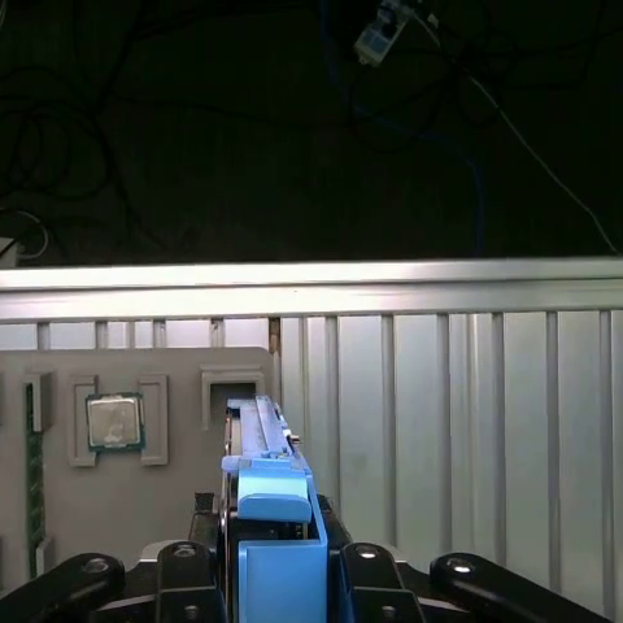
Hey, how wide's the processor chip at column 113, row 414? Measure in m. Approximately 0.034 metres.
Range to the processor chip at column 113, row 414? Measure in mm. Approximately 334 millimetres.
